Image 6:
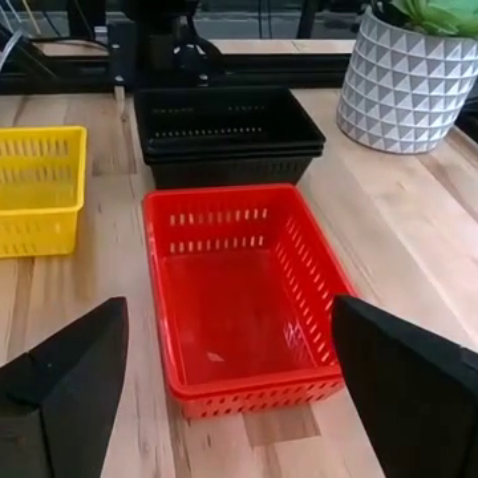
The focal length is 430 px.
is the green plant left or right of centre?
right
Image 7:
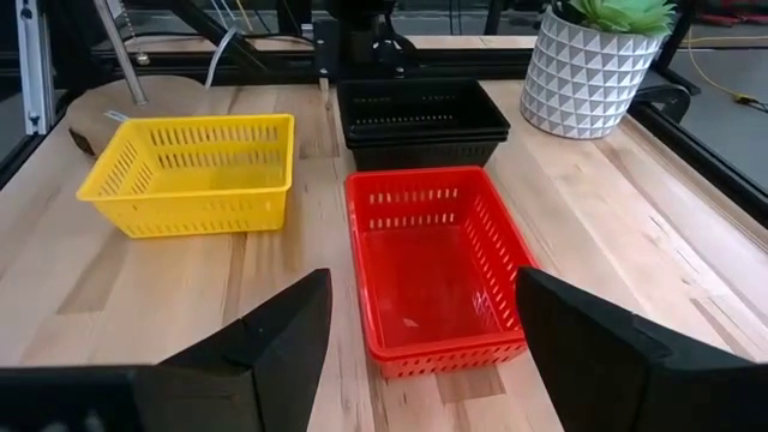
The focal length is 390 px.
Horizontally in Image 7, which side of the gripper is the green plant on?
right
